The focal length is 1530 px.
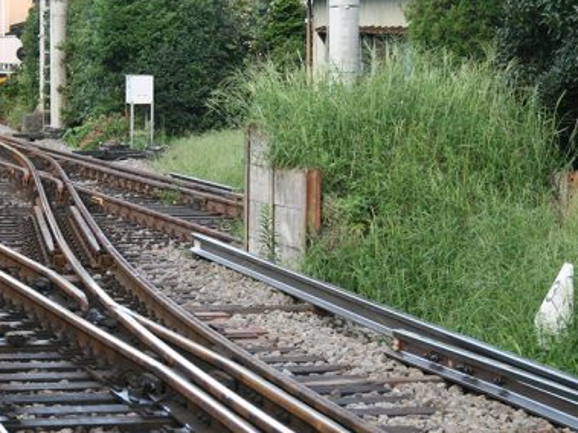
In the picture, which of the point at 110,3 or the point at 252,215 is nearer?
the point at 252,215

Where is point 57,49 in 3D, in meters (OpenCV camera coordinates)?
(-4.71, -3.40, 31.07)

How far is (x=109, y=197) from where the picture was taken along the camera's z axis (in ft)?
58.8

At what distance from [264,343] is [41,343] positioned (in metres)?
1.43

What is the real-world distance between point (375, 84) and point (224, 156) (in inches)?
349

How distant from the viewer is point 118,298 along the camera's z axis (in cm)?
1143

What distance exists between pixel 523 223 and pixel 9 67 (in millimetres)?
36251

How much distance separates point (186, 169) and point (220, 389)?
1391 cm

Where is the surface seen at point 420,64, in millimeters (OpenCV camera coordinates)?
(1176, -1363, 13885)

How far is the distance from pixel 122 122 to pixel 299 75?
1443 centimetres

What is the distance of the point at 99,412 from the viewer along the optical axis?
7962 millimetres

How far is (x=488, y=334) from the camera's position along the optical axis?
394 inches

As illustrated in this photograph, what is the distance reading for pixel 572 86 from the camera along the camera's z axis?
45.0 ft

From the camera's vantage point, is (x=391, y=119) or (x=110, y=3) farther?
(x=110, y=3)

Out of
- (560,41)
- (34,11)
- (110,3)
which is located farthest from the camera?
(34,11)

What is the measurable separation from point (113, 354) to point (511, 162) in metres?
4.78

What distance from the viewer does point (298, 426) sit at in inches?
293

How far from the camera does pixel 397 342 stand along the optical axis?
940cm

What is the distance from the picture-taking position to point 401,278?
11435mm

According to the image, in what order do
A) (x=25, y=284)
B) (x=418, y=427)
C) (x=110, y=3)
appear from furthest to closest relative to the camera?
(x=110, y=3), (x=25, y=284), (x=418, y=427)

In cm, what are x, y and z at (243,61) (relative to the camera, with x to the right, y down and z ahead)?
(-88, -298, 2964)

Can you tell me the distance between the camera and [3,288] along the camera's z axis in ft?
38.4
